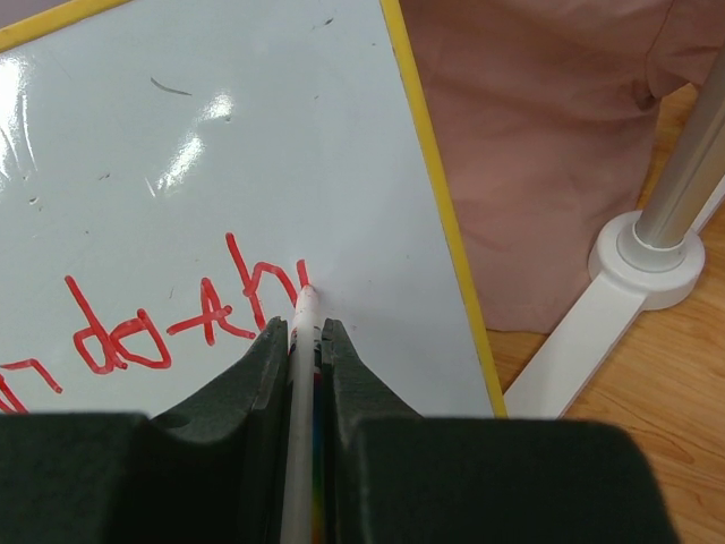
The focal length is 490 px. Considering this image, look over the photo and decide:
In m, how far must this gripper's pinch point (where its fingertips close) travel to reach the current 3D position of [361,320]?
0.053

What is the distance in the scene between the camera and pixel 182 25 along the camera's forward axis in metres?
0.150

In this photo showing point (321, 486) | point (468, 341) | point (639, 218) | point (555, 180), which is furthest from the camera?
point (555, 180)

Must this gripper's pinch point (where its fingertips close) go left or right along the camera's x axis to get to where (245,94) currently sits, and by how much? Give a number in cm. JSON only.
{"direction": "left", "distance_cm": 2.3}

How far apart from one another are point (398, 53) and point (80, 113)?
4.24 inches

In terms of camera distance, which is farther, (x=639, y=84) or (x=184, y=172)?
(x=639, y=84)

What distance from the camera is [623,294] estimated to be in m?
0.299

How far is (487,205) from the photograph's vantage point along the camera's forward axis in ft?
1.164

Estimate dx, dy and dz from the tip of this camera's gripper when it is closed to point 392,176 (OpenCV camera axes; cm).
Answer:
(2.7, -5.3, 3.0)

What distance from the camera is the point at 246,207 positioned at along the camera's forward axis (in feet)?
0.573

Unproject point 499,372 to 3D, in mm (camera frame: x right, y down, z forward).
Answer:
(85, 63, 312)

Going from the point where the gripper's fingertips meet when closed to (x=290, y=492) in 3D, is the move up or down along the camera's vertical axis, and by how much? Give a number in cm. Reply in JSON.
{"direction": "down", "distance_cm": 2.3}

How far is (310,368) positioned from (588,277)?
0.825 ft

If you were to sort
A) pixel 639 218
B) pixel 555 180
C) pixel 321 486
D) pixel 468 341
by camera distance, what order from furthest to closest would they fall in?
pixel 555 180 → pixel 639 218 → pixel 468 341 → pixel 321 486

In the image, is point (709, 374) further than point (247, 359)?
Yes

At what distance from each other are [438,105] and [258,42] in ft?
0.662

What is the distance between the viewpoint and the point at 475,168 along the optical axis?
0.366 metres

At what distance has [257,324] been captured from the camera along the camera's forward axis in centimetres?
19.3

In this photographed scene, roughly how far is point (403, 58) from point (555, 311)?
0.695 feet

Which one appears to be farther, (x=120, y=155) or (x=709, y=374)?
(x=709, y=374)

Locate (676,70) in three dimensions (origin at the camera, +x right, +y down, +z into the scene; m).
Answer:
(0.179, -0.115, 0.289)

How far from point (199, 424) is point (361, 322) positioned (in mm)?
130

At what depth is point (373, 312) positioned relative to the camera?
0.198 meters

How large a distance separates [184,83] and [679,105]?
0.373m

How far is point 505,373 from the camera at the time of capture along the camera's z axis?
311 millimetres

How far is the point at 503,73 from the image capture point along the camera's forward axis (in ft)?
0.994

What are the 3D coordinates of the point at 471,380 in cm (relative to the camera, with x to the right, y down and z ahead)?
(4.8, 4.8, 21.9)
